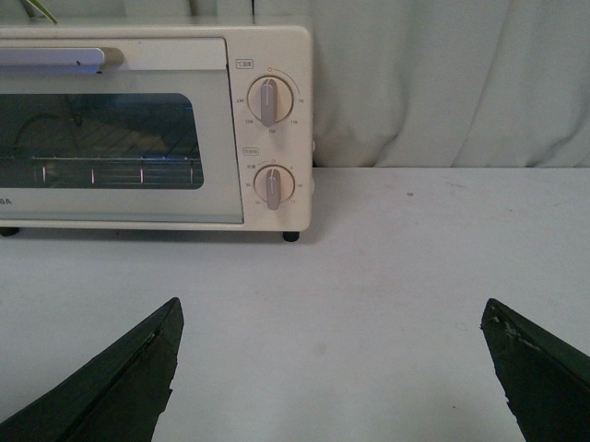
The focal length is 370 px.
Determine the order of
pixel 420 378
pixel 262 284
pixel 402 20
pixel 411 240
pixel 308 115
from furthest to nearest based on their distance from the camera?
pixel 402 20 → pixel 411 240 → pixel 262 284 → pixel 308 115 → pixel 420 378

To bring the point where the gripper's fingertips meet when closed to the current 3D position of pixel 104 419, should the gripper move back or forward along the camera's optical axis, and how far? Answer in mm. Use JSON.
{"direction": "back", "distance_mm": 34}

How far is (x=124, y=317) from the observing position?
30.1 centimetres

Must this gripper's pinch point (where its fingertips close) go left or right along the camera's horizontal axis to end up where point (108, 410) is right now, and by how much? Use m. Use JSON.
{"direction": "left", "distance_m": 0.042}

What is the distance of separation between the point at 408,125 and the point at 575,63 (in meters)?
0.208

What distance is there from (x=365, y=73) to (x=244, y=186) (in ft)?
0.804

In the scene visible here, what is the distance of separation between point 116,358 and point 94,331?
0.835 feet

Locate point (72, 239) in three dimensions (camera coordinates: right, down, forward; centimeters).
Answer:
(-24.4, 1.6, 39.8)

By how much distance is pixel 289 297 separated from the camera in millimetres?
319

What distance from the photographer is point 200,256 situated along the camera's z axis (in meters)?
0.369

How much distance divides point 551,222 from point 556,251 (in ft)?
0.202

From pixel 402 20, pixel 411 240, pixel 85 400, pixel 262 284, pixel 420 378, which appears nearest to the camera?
pixel 85 400

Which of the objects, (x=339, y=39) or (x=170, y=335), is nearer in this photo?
(x=170, y=335)

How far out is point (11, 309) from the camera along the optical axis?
31.0 centimetres

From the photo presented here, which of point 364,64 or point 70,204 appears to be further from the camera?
point 364,64

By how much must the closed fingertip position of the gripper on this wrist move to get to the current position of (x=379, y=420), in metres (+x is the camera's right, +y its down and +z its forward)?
(0.044, 0.099, 0.126)

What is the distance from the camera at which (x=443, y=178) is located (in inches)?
20.35

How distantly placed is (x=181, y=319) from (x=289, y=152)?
23.1 cm

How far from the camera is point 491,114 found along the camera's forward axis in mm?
488

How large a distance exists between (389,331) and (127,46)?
0.968 ft

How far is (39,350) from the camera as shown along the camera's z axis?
274 mm

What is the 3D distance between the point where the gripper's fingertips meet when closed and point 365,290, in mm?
235

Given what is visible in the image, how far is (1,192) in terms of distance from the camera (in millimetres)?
355

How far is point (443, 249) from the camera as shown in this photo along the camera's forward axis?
1.242 ft

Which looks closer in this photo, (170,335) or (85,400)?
(85,400)

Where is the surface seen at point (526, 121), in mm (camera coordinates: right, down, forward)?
(313, -142, 493)

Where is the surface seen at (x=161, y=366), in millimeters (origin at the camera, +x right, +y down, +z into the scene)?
(-32, 33, 86)
